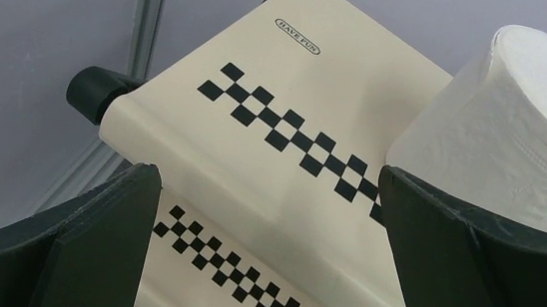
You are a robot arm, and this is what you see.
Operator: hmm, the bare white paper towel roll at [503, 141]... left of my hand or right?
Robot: Confirmed: right.
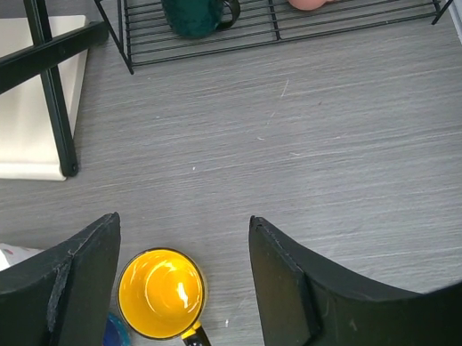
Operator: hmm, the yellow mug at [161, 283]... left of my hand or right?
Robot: Confirmed: left.
